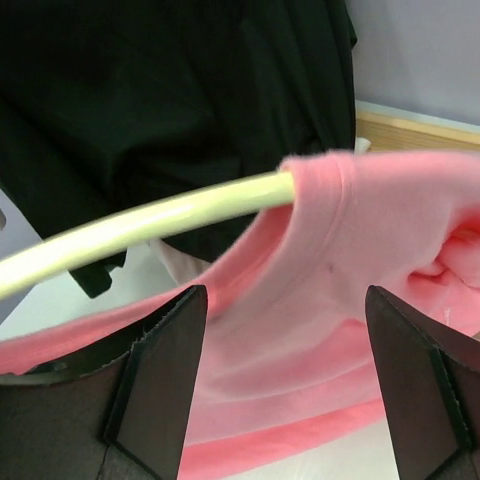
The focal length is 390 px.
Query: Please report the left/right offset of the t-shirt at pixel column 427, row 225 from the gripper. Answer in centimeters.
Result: Just about 5 cm right.
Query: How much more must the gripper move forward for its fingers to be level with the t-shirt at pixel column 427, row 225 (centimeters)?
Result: The t-shirt at pixel column 427, row 225 is 2 cm ahead.
